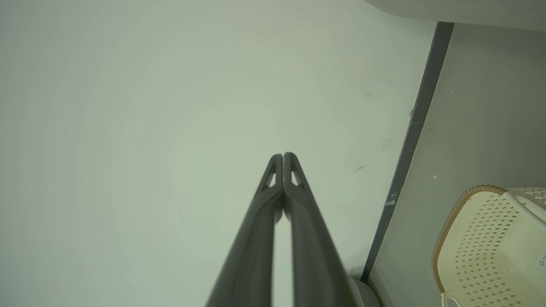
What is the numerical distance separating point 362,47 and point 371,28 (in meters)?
0.042

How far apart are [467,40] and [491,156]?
0.824 ft

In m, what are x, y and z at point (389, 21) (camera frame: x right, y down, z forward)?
(0.263, -0.295, 0.466)

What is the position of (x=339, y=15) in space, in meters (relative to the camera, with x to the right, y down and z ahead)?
(0.141, -0.292, 0.446)

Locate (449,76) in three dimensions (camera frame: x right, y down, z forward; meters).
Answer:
(0.419, -0.178, 0.485)

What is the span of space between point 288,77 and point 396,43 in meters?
0.278

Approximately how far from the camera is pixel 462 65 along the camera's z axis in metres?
0.450

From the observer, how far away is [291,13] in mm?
429

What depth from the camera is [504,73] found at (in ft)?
1.204

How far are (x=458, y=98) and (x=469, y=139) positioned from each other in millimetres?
97

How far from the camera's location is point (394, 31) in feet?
1.574

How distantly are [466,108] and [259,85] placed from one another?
0.464m

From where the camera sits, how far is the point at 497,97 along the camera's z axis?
1.265 feet

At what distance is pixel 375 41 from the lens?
1.590 ft

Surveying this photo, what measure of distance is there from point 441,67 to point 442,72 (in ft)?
0.038

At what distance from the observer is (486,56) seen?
394mm

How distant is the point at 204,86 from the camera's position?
44.6 cm

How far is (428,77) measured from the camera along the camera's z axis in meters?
0.546
